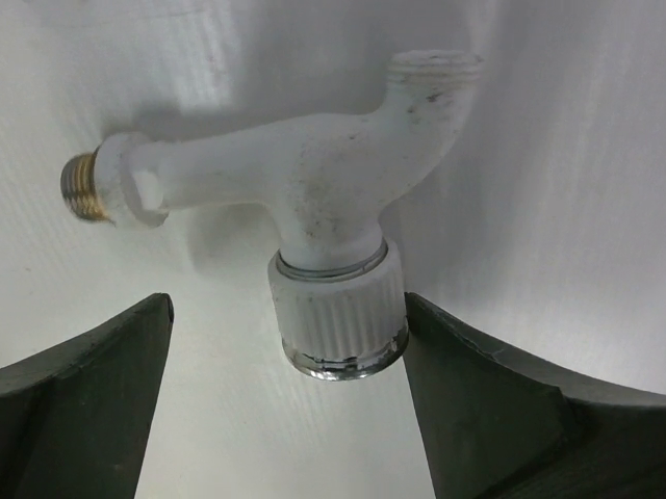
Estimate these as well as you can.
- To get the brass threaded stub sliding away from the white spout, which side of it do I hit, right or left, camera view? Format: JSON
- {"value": "right"}
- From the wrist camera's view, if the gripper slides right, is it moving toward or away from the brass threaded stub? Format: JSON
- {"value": "away from"}
